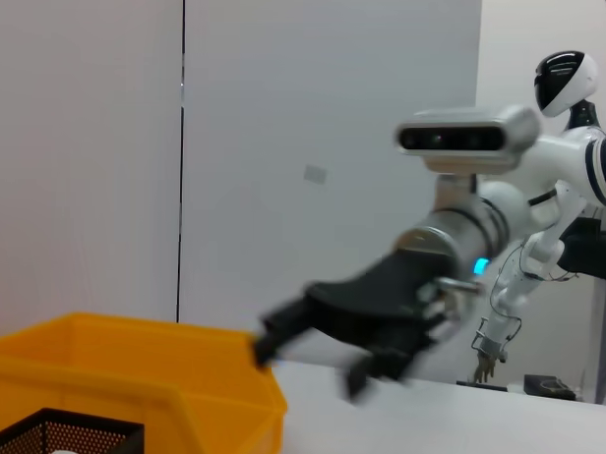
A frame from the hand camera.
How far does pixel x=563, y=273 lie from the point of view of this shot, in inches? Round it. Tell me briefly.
Looking through the camera, pixel x=563, y=273 is about 93in away.
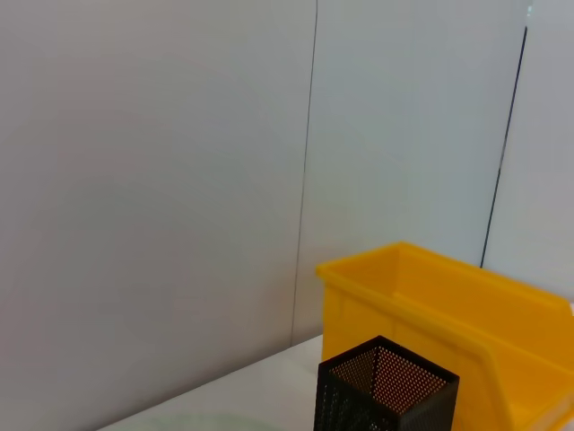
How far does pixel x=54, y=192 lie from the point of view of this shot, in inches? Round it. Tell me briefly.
Looking through the camera, pixel x=54, y=192 is about 16in away.
